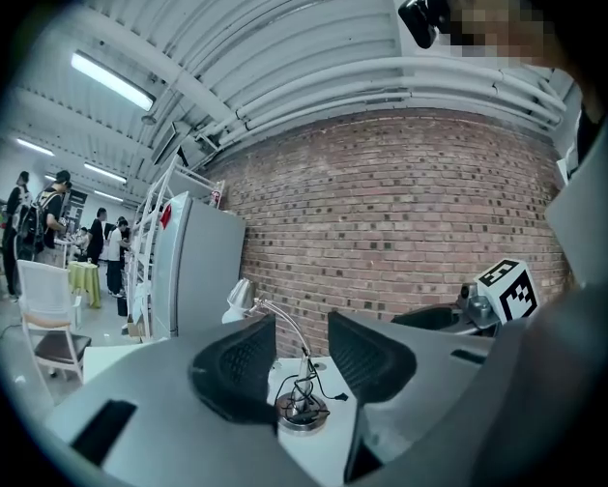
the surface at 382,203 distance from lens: 85.1 cm.
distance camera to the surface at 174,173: 101.9 cm.
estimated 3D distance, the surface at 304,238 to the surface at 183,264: 81.4 cm.
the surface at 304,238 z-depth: 104.2 cm.
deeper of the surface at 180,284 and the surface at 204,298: The surface at 204,298.
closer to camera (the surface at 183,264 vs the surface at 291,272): The surface at 183,264.
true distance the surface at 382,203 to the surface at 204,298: 134.8 cm.
